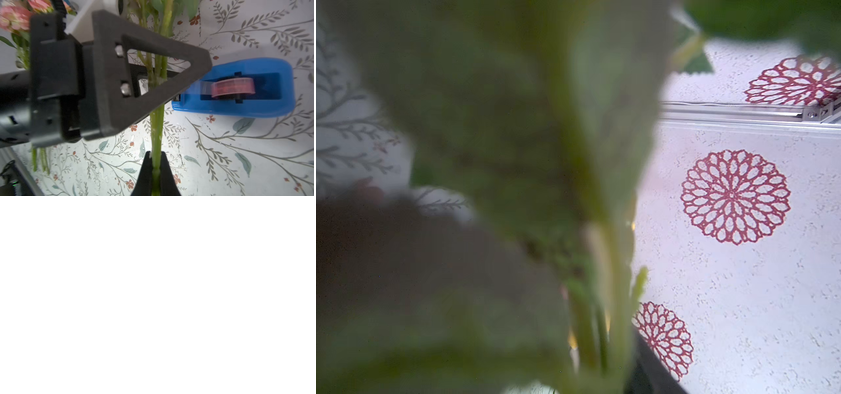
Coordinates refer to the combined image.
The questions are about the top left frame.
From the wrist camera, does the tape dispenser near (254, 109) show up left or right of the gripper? right
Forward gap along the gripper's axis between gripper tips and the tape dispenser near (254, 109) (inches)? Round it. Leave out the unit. 1
